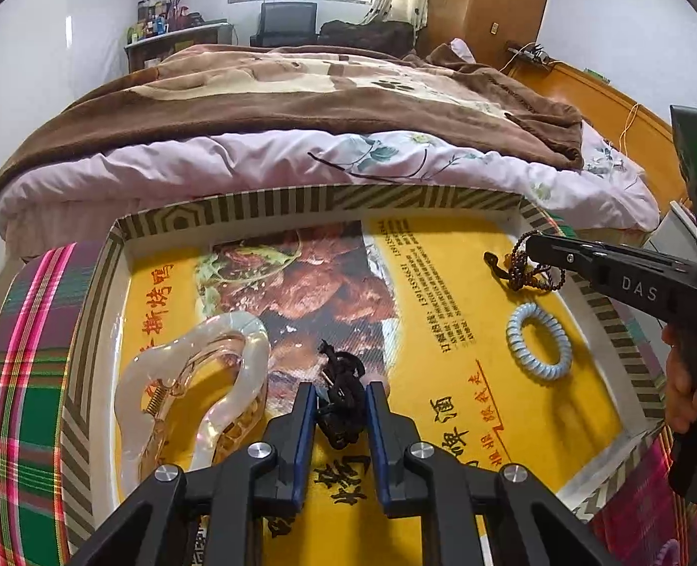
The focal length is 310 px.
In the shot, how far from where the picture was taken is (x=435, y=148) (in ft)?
1.557

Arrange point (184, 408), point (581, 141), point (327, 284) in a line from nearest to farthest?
point (184, 408), point (327, 284), point (581, 141)

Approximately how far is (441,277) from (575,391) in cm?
12.1

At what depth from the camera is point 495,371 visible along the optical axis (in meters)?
0.154

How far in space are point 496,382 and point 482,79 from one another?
1.604 m

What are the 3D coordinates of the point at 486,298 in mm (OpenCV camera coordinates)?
(92, 9, 191)

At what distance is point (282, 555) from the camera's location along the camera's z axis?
3.33 inches

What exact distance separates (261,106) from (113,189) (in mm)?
315

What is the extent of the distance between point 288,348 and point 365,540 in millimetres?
98

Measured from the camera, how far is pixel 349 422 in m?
0.110

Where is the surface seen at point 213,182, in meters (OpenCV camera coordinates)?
(-0.201, -0.154, 0.414)

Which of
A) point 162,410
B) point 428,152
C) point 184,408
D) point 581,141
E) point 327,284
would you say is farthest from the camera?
point 581,141

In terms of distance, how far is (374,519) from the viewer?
99mm

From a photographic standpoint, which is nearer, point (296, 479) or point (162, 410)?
point (296, 479)

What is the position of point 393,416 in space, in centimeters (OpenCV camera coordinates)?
(1.4, 4.2, 9.0)

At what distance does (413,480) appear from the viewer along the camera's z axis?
0.065 metres

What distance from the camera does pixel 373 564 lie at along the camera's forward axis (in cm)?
8.5

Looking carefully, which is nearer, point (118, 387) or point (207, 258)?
point (118, 387)

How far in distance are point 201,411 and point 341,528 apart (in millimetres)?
81

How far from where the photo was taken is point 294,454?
2.84 inches

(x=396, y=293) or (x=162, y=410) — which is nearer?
(x=162, y=410)

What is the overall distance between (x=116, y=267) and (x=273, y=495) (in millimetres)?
169

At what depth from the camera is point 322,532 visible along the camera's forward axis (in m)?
0.094
